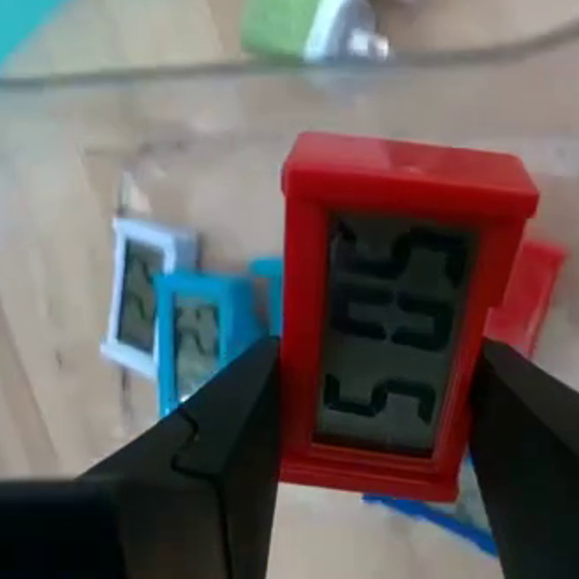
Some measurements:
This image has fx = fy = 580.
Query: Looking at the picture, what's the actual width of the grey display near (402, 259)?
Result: About 0.020 m.
